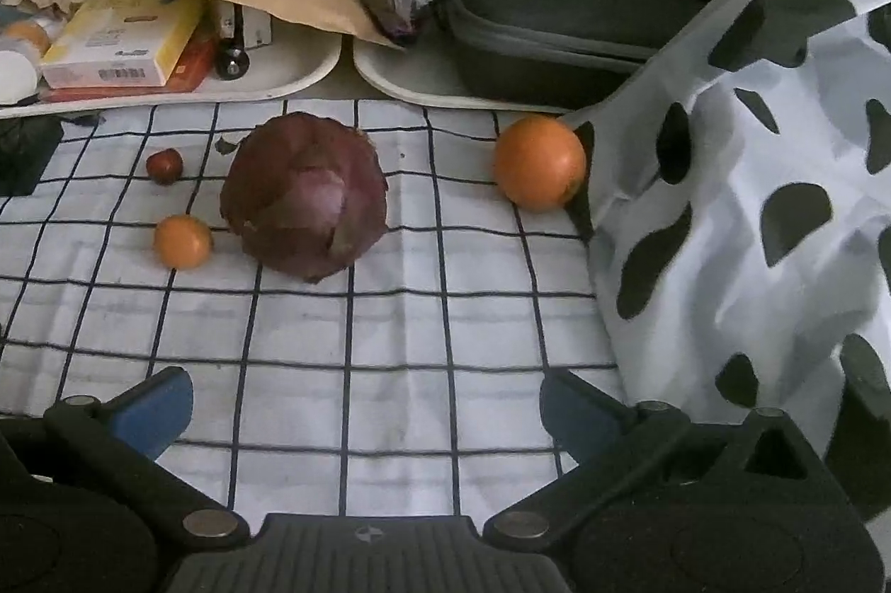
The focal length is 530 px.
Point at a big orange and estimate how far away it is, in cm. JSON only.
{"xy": [539, 163], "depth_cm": 26.2}
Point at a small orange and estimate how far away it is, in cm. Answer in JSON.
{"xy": [183, 241], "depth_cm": 25.1}
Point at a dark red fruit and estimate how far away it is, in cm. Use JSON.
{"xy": [163, 167], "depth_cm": 29.3}
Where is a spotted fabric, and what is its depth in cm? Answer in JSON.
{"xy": [764, 211], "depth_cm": 19.9}
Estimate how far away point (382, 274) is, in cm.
26.3
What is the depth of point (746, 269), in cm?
19.8
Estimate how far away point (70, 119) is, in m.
0.334
